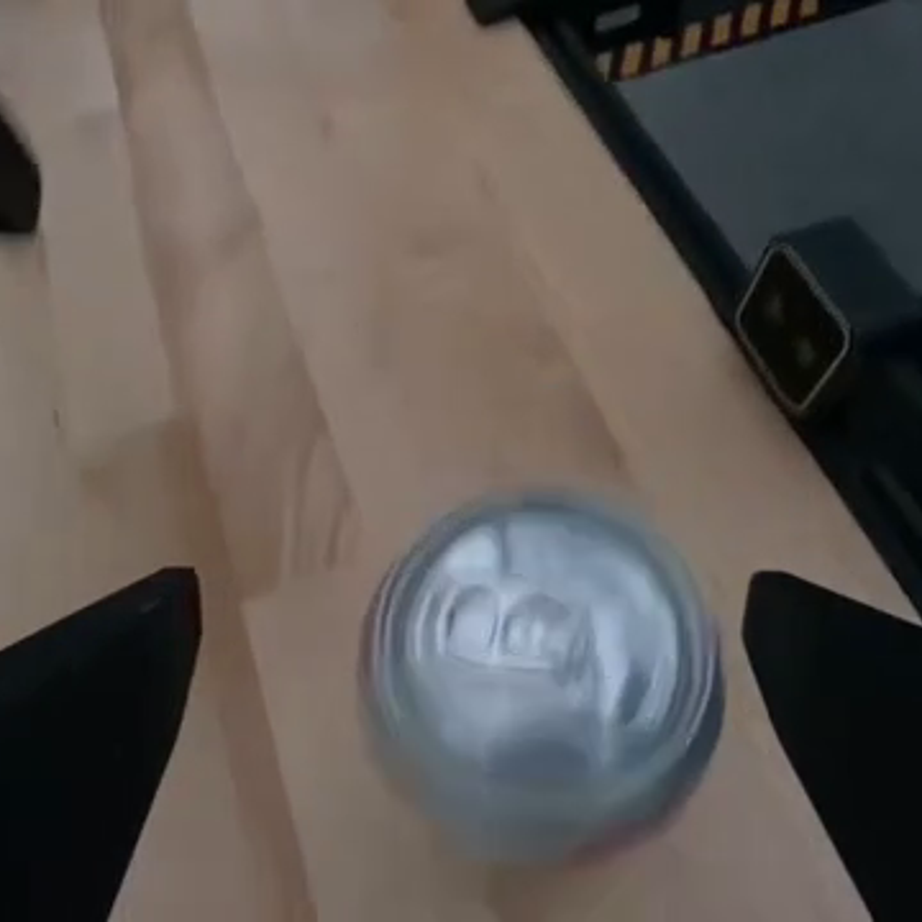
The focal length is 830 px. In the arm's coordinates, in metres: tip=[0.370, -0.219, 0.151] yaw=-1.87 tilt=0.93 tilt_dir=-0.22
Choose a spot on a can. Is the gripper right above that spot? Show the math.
Can: pixel (539, 641)
Going straight down, the gripper lands at: (486, 684)
Gap right in the picture ≈ 0.009 m
Gap up in the picture ≈ 0.007 m
Picture right, in the arm's axes = (cos(yaw), sin(yaw)) = (cos(-1.87), sin(-1.87)) = (-0.295, -0.956)
Picture up, in the arm's axes = (-sin(yaw), cos(yaw)) = (0.956, -0.295)
Move = gap right * picture right + gap up * picture up = 0.009 * (-0.295, -0.956) + 0.007 * (0.956, -0.295) = (0.004, -0.011) m
Goal = tip + move = (0.370, -0.219) + (0.004, -0.011) = (0.374, -0.230) m
Length of the move = sqrt(0.004^2 + (-0.011)^2) = 0.012 m
Lined up (within 0.02 m)? 0.012 < 0.02, so yes
